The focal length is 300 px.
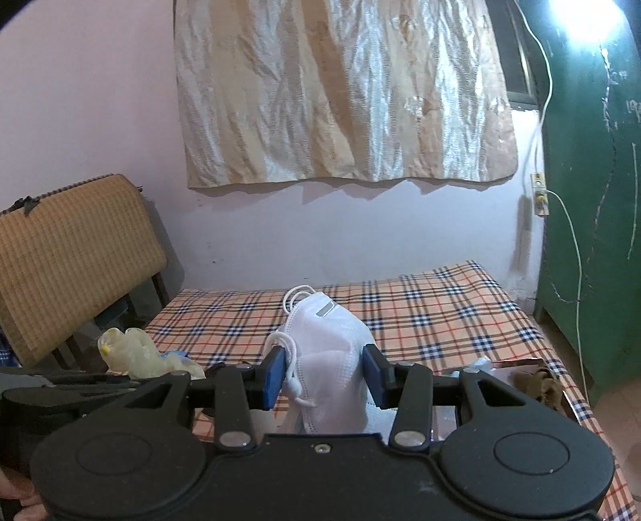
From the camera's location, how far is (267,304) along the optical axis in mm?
686

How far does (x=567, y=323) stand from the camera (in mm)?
795

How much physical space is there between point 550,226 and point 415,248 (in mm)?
558

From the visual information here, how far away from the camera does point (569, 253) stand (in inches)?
30.04

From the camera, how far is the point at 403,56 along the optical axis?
2.564ft

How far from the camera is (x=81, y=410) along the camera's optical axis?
9.1cm

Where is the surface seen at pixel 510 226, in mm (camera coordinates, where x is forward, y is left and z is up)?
(980, -724, 214)

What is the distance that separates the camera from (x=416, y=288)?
65.3 centimetres

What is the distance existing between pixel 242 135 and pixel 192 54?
40.9cm

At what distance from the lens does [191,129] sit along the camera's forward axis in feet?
3.027

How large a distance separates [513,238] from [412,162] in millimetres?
506

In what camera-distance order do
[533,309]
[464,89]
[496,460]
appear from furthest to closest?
[533,309]
[464,89]
[496,460]

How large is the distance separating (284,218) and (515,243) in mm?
918

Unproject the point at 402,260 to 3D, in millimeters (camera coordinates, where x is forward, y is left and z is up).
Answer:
(1103, -299, 82)

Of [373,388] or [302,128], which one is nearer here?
[373,388]

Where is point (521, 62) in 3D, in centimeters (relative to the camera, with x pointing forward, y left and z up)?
(70.5, -75.1, 83.2)

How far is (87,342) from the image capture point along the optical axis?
1.192 meters

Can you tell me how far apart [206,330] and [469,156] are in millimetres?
984

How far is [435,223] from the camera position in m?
1.027

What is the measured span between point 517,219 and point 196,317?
1.146 meters

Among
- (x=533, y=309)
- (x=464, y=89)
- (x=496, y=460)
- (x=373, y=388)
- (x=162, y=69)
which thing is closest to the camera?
(x=496, y=460)

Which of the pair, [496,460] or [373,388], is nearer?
[496,460]

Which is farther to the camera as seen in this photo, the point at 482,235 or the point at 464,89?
the point at 482,235
